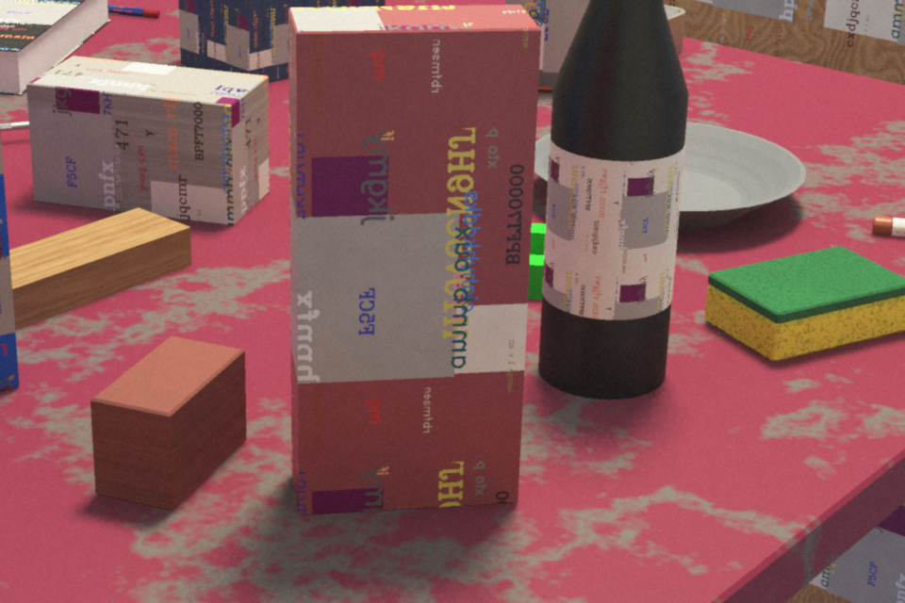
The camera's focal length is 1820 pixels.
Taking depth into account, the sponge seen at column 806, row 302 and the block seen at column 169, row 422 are 32.7cm apart.
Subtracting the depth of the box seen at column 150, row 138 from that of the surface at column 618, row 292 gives -19.9cm.
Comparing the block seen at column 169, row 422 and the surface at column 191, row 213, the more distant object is the surface at column 191, row 213.
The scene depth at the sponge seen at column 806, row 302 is 87.4cm.
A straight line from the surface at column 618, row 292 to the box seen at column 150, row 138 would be 32.5cm long.
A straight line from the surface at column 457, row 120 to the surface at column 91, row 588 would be 22.0cm long.
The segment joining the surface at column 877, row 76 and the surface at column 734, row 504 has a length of 87.6cm.
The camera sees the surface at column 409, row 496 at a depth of 73.3cm.
